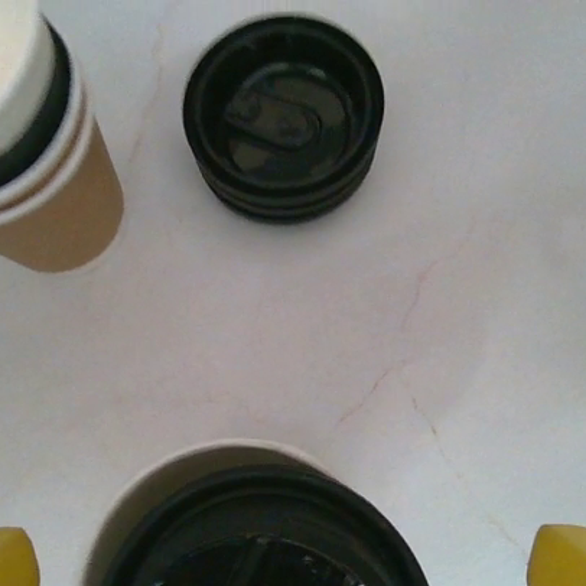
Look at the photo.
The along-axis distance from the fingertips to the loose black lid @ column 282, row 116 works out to 21.8 centimeters.
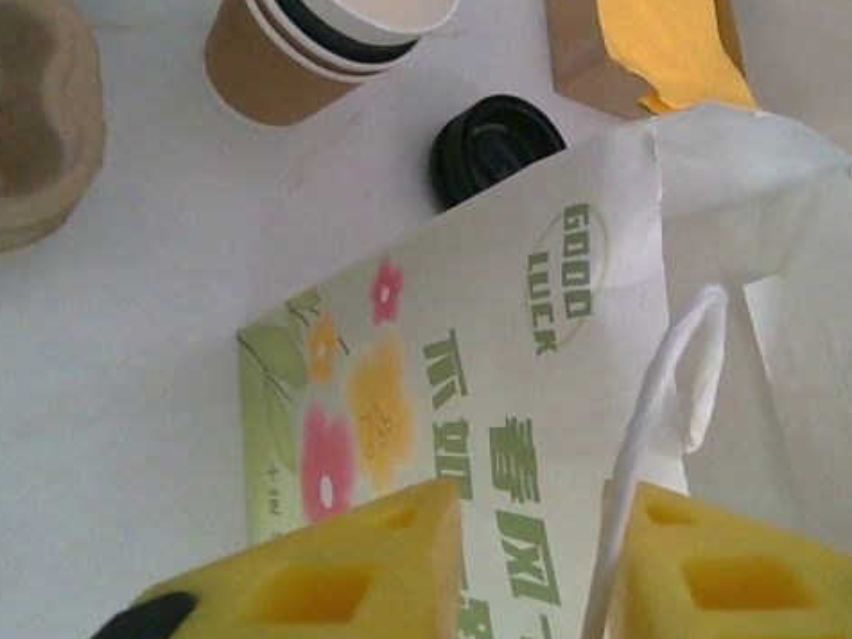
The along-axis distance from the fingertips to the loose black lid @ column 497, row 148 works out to 37.0 centimeters.
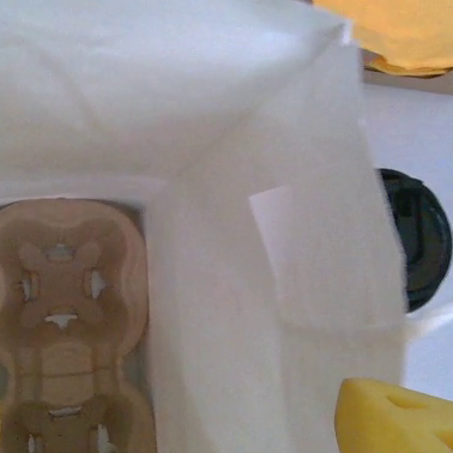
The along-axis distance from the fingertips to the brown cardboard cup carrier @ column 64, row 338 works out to 17.0 centimeters.
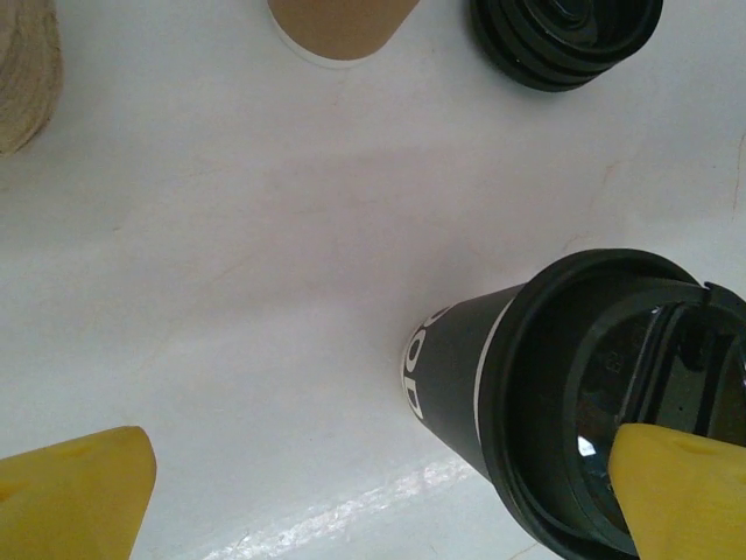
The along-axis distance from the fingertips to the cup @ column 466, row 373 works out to 4.4 centimeters.
